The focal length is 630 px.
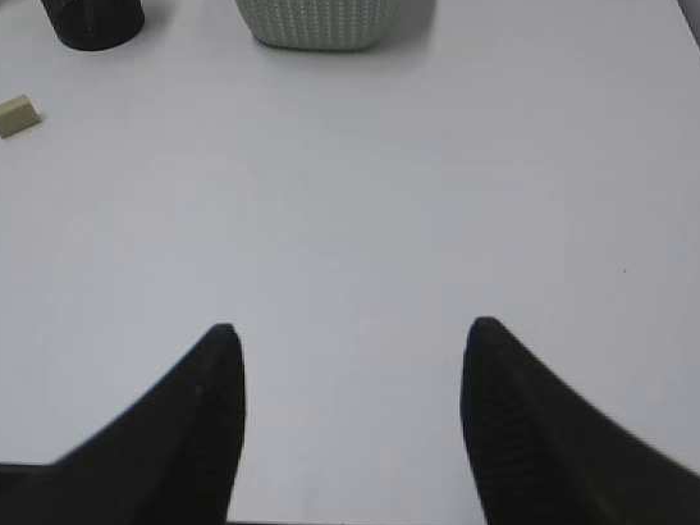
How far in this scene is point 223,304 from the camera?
0.381 m

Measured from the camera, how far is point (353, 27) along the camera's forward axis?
0.500 m

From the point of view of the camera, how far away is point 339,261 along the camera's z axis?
397 mm

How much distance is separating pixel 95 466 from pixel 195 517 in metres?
0.021

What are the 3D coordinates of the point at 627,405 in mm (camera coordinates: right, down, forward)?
(147, 76, 336)

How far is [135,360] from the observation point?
0.362 meters

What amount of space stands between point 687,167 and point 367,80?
24.5 cm

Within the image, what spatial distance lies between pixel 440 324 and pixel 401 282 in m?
0.037

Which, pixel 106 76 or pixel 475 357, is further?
pixel 106 76

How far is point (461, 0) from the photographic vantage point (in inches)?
22.08

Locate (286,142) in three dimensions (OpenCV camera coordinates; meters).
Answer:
(-0.047, -0.089, 0.463)

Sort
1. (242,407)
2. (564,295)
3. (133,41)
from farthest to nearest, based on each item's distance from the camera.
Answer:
(133,41)
(564,295)
(242,407)

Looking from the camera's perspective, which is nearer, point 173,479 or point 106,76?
point 173,479

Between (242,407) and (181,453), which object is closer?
(181,453)

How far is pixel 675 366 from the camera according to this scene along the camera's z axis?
34.7cm

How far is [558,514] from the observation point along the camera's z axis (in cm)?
7.4

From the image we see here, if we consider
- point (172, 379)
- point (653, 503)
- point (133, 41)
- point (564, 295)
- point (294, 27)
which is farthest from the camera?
point (133, 41)

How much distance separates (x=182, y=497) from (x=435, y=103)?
0.436 meters

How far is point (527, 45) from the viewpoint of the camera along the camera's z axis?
1.708 ft

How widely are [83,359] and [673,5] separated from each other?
0.549 meters

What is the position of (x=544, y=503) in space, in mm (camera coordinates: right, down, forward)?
(24, 30, 79)

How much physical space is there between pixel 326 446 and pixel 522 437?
254 mm

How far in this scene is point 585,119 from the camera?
46.5 cm
